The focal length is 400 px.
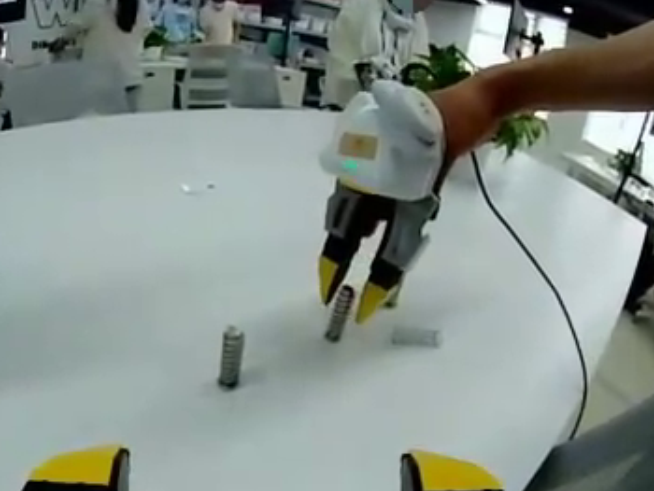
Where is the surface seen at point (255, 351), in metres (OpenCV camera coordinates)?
(-0.062, 0.093, 0.332)

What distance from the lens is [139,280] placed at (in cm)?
37.7

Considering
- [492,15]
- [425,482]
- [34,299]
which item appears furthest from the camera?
[492,15]

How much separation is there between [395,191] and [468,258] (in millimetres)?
384

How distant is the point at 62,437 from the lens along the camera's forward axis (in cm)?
20.5

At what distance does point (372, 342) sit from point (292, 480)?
0.558 ft

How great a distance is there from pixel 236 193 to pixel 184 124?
0.482 m

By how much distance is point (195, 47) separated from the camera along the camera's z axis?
265.7 cm

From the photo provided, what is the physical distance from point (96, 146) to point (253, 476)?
2.484 feet

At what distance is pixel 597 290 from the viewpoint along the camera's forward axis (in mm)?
622

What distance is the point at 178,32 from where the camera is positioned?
12.548ft

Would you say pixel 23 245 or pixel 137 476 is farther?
pixel 23 245

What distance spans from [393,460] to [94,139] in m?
0.869

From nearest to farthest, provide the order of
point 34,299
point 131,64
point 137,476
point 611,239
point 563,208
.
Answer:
point 137,476, point 34,299, point 611,239, point 563,208, point 131,64

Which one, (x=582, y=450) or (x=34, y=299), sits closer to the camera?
(x=582, y=450)

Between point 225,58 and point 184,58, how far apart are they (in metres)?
0.638

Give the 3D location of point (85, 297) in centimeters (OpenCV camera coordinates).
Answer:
(-23.6, 4.9, 33.4)

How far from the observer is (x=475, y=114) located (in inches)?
11.09

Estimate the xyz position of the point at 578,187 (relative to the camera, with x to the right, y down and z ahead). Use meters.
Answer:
(1.181, -0.287, 1.565)

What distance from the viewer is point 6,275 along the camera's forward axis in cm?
32.7

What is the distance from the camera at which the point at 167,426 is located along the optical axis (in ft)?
0.796

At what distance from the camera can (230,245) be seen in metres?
0.478
